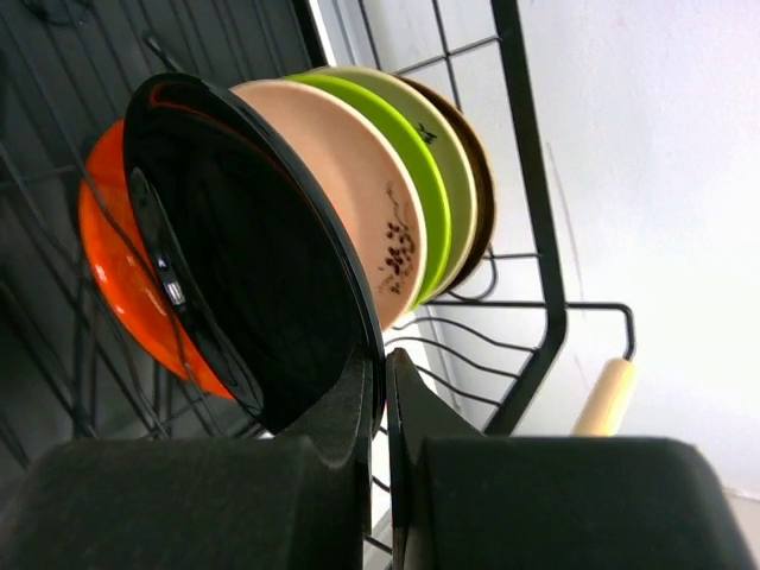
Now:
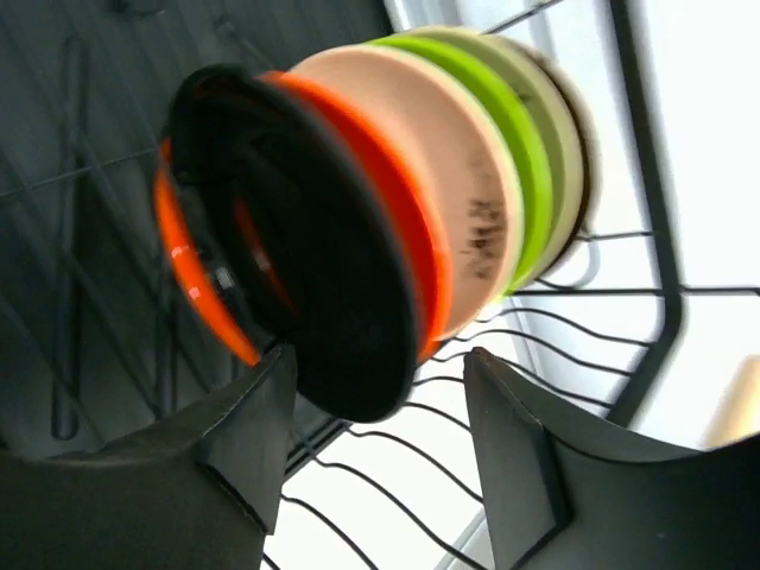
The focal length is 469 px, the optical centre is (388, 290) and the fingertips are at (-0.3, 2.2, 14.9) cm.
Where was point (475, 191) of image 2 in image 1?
[389, 216]
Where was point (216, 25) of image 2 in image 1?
[140, 41]
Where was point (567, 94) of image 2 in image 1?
[467, 135]
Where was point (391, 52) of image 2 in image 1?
[316, 89]
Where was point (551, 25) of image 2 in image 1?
[455, 73]
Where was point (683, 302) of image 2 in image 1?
[566, 315]
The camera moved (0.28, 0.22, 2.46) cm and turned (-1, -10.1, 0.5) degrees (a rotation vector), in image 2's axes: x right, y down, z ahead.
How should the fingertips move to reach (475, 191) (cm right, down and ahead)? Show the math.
Match in image 1: (389, 216)
Lens distortion: small
Corrected for the turn = (389, 216) rotated by (1, 10.1, -0.5) degrees = (472, 206)
Shift in y = 206 - 191 = 15 px
Pixels from centre = 206 - 290 = -84 px
Depth = (focal length × move down - pixels from centre × move ahead) / shift = (469 × 0.22 - (-84) × 2.46) / 15 = (103.18 - (-206.64)) / 15 = 309.82 / 15 = 20.7 cm
Right of the camera = (x - centre x) × depth / focal length = (475 - 388) × 20.7 / 469 = 3.8 cm
Down from the camera = (y - centre y) × depth / focal length = (191 - 290) × 20.7 / 469 = -4.4 cm
From the fingertips = (right, down, depth) - fingertips = (3.8, -4.4, 20.7) - (-0.3, 2.2, 14.9) = (4.1, -6.6, 5.8) cm
Between the fingers? no
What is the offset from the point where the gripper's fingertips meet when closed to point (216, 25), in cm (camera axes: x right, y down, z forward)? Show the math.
Match in image 1: (140, 41)
Lens distortion: small
Corrected for the turn = (140, 41) rotated by (1, 10.1, -0.5) degrees = (234, 51)
Shift in y = 51 - 25 = 26 px
Pixels from centre = 51 - 290 = -239 px
Depth = (focal length × move down - pixels from centre × move ahead) / shift = (469 × 0.22 - (-239) × 2.46) / 26 = (103.18 - (-587.94)) / 26 = 691.12 / 26 = 26.6 cm
Right of the camera ≈ -9.9 cm
Down from the camera ≈ -15.3 cm
From the fingertips = (right, down, depth) - fingertips = (-9.9, -15.3, 26.6) - (-0.3, 2.2, 14.9) = (-9.6, -17.5, 11.7) cm
Between the fingers? no
